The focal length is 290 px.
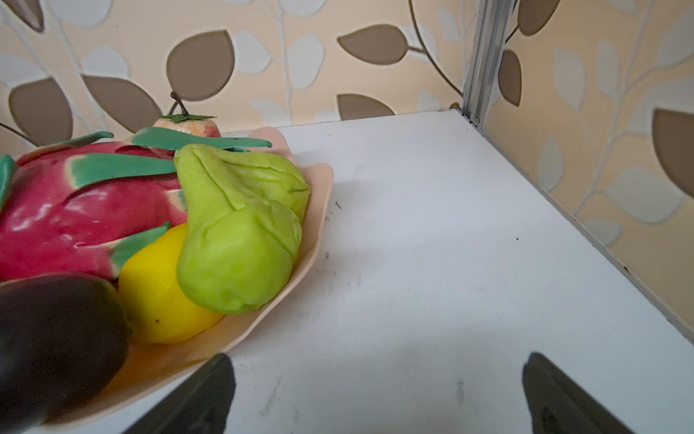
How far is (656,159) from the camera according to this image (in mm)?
238

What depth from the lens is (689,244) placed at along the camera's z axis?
8.79 inches

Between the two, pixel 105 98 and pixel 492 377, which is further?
pixel 105 98

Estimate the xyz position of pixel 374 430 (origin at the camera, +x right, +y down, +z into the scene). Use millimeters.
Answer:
(17, 113, 169)

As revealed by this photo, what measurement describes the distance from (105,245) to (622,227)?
1.465 feet

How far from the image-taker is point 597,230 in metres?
0.31

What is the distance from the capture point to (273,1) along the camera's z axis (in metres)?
0.39

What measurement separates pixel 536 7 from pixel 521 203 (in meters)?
0.27

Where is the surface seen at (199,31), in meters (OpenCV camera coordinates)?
(-0.195, -0.234, 0.407)

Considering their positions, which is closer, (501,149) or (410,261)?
(410,261)

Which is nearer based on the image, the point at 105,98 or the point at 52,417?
the point at 52,417

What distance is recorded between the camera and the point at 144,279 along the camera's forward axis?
173 millimetres

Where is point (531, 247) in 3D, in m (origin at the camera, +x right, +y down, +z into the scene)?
(0.169, 0.026, 0.250)

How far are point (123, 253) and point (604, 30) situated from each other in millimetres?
456

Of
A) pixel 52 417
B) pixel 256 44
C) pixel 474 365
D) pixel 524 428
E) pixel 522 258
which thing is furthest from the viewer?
pixel 256 44

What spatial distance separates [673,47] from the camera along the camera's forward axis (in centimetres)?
21.1

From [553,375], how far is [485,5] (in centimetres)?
50.4

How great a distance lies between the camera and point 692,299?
227 mm

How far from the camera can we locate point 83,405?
0.14 meters

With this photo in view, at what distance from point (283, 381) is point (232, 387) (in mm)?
102

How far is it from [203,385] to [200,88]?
18.07 inches

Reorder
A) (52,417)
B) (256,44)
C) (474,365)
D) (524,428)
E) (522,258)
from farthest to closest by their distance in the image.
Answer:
(256,44), (522,258), (474,365), (524,428), (52,417)

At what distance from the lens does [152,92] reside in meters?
0.45
